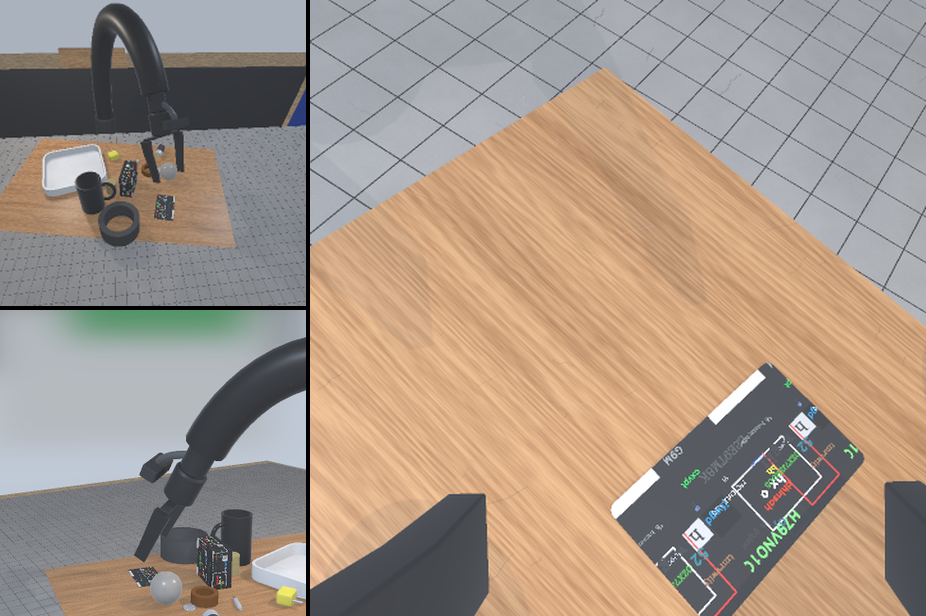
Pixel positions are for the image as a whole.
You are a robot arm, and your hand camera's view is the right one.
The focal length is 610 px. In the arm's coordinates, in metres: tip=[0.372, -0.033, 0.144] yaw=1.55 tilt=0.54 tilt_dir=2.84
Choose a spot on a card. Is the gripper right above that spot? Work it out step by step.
Card: pixel (738, 492)
Going straight down, the gripper lands at: (647, 567)
Gap right in the image ≈ 0.033 m
Gap up in the image ≈ 0.026 m
Image right, in the arm's axes = (cos(yaw), sin(yaw)) = (cos(1.55), sin(1.55)) = (0.021, 1.000)
Image up, in the arm's axes = (-sin(yaw), cos(yaw)) = (-1.000, 0.021)
Move = gap right × image right + gap up × image up = 0.033 × (0.021, 1.000) + 0.026 × (-1.000, 0.021) = (-0.025, 0.034) m
Goal = tip + move = (0.372, -0.033) + (-0.025, 0.034) = (0.347, 0.001) m
Distance to move = √((-0.025)² + 0.034²) = 0.042 m
Lined up (within 0.02 m)? 0.042 ≥ 0.02, so no
